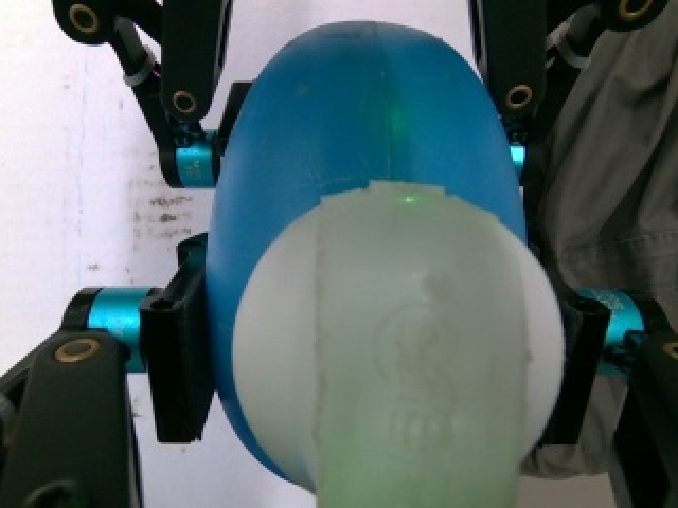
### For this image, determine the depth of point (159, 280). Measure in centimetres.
31 centimetres

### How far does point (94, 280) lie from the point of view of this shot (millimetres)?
305 millimetres

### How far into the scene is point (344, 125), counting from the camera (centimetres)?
7 centimetres

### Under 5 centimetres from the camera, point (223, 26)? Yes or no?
no

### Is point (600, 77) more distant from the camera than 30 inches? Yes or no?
no

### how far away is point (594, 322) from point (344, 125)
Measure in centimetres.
5 centimetres

